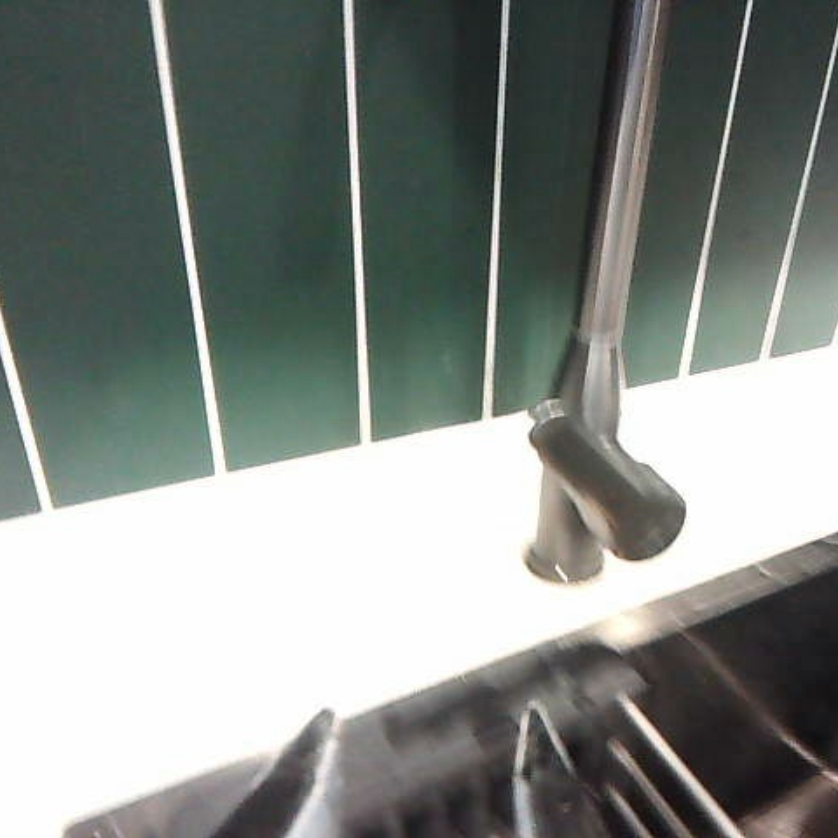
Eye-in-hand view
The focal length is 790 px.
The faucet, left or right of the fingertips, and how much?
4.9 cm to the right

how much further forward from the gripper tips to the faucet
approx. 22.1 cm

